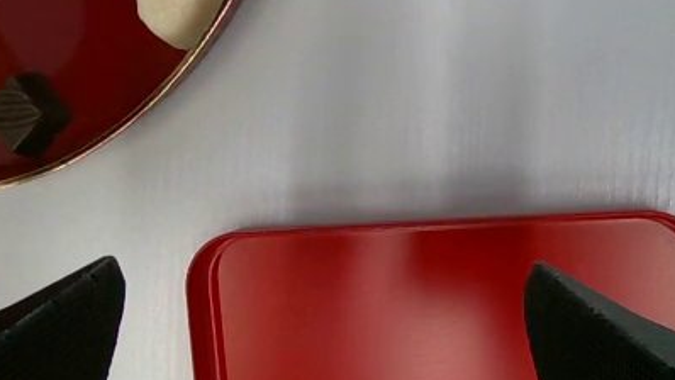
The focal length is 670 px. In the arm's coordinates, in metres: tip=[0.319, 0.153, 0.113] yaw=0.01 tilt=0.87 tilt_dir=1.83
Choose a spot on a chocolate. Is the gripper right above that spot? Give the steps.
Chocolate: pixel (185, 2)
Where the gripper would land: (400, 238)
Error right in the image ≈ -0.074 m
Error up in the image ≈ 0.085 m
Image right, in the arm's axes = (cos(yaw), sin(yaw)) = (cos(0.01), sin(0.01)) = (1.000, 0.010)
Image up, in the arm's axes = (-sin(yaw), cos(yaw)) = (-0.010, 1.000)
Move = error right × image right + error up × image up = -0.074 × (1.000, 0.010) + 0.085 × (-0.010, 1.000) = (-0.075, 0.084) m
New position = tip + move = (0.319, 0.153) + (-0.075, 0.084) = (0.244, 0.237) m
Distance to move = √((-0.075)² + 0.084²) = 0.113 m
Lined up (within 0.02 m)? 0.113 ≥ 0.02, so no
